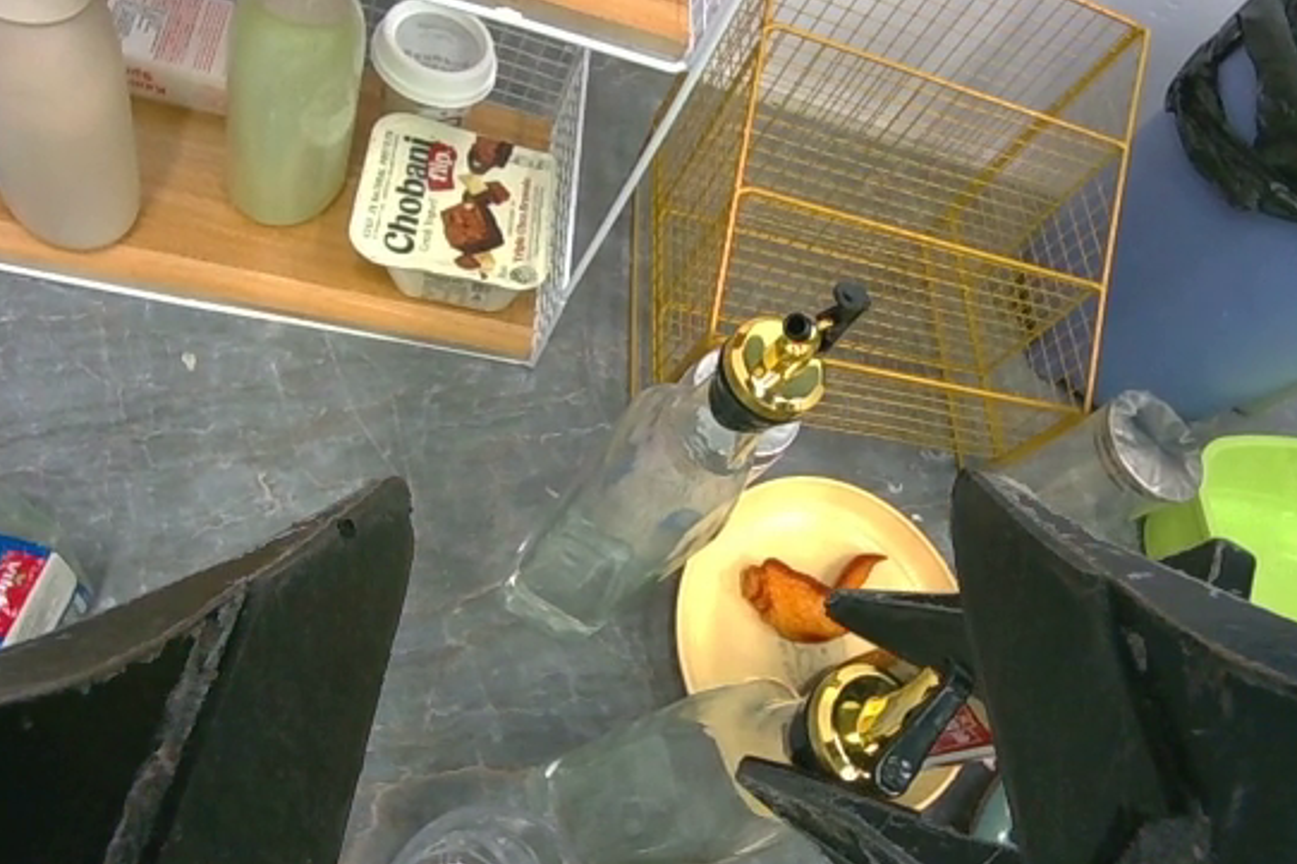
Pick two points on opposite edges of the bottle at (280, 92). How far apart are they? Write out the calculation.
Actual size ≈ 6.2 cm
Endpoints: (228, 88), (357, 100)
Size in the image = sqrt((357 - 228)^2 + (100 - 88)^2) = 130 px
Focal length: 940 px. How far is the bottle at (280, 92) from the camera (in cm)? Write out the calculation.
Distance = focal length * actual size / size in the image = 940 * 6.2 / 130 = 44.8 cm
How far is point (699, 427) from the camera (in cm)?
32.8
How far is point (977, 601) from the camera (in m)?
0.14
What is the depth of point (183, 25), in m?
0.53
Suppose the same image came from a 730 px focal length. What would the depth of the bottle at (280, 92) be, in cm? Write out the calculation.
Distance = focal length * actual size / size in the image = 730 * 6.2 / 130 = 34.8 cm
